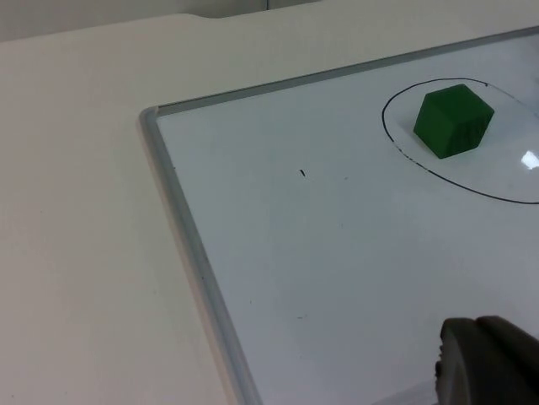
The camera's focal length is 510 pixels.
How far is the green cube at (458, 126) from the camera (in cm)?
56.0
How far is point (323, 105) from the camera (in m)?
0.596
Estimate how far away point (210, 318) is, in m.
0.417
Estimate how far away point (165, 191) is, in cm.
50.3
